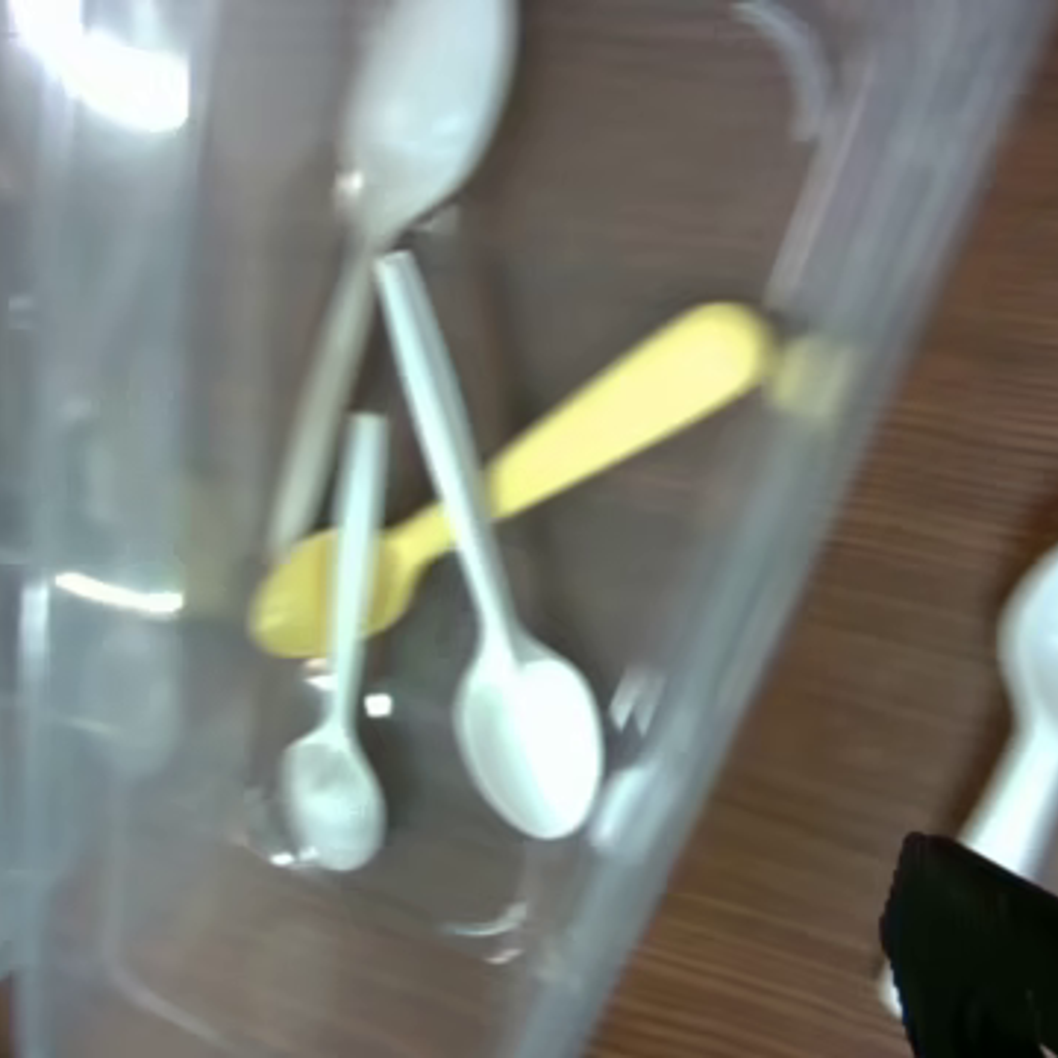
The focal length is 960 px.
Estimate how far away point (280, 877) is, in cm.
34.1
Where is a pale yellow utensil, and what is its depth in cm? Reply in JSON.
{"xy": [689, 368], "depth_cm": 21.9}
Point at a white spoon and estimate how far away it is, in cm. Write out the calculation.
Pixel: (527, 718)
Edge pixels: (410, 257), (555, 836)
Size in the image = sqrt((555 - 410)^2 + (836 - 257)^2) = 597 px
Real size ≈ 17.1 cm
Distance from the camera = focal length * real size / size in the image = 960 * 17.1 / 597 = 27.5 cm
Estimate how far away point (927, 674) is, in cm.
23.9
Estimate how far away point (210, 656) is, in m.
0.314
